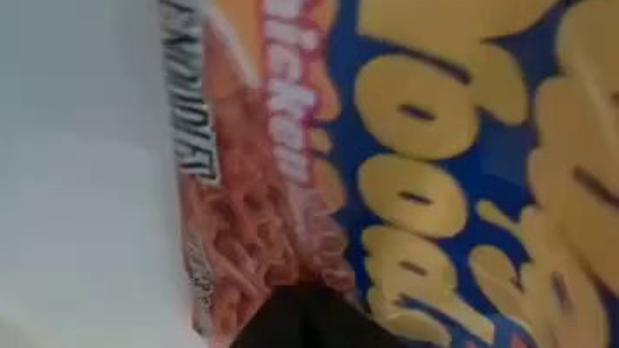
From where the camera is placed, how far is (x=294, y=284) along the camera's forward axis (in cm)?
10.6

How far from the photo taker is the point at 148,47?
0.381 ft

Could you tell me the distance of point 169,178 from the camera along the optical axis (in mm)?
131

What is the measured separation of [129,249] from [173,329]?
0.095ft

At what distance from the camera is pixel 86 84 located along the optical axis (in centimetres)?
11.5

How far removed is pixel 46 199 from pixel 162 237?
0.03 meters

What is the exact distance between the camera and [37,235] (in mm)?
124

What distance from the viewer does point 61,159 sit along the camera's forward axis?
119 mm

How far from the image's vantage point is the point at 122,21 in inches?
4.42

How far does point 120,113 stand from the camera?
0.395 ft

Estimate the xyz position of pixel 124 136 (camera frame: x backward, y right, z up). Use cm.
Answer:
(-12.3, -4.1, 0.8)

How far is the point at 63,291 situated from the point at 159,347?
0.107ft

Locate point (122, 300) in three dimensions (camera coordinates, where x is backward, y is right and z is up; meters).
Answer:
(-0.140, -0.048, -0.032)

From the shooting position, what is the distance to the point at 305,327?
0.09m

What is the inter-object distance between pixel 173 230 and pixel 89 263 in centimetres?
2.2

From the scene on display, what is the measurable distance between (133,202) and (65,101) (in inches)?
1.12

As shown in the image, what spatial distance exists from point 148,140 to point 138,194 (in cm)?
1.4

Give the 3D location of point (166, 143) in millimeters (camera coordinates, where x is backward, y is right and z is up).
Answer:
(-127, -33, 7)
